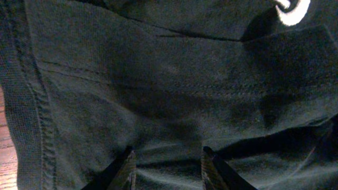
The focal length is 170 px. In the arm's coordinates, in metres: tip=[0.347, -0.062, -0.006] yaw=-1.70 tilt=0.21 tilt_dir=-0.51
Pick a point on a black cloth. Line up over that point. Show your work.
Black cloth: at (158, 79)
Spot straight below the gripper: (167, 150)
Offset right in the image ≈ -0.006 m
Offset up in the image ≈ 0.043 m
Image right, in the arm's axes = (cos(yaw), sin(yaw)) = (cos(-1.70), sin(-1.70)) = (-0.129, -0.992)
Image up, in the arm's axes = (-sin(yaw), cos(yaw)) = (0.992, -0.129)
Move = offset right × image right + offset up × image up = -0.006 × (-0.129, -0.992) + 0.043 × (0.992, -0.129) = (0.043, 0.000) m
Goal = tip + move = (0.347, -0.062) + (0.043, 0.000) = (0.390, -0.062) m
Distance to move = √(0.043² + 0.000²) = 0.043 m
Already lined up (within 0.02 m)? 0.043 ≥ 0.02, so no
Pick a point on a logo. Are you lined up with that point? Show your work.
Logo: at (291, 12)
Spot straight below the gripper: (167, 150)
Offset right in the image ≈ 0.058 m
Offset up in the image ≈ 0.075 m
Image right, in the arm's axes = (cos(yaw), sin(yaw)) = (cos(-1.70), sin(-1.70)) = (-0.129, -0.992)
Image up, in the arm's axes = (-sin(yaw), cos(yaw)) = (0.992, -0.129)
Move = offset right × image right + offset up × image up = 0.058 × (-0.129, -0.992) + 0.075 × (0.992, -0.129) = (0.067, -0.067) m
Goal = tip + move = (0.347, -0.062) + (0.067, -0.067) = (0.414, -0.129) m
Distance to move = √(0.067² + (-0.067)²) = 0.095 m
Lined up (within 0.02 m)? 0.095 ≥ 0.02, so no
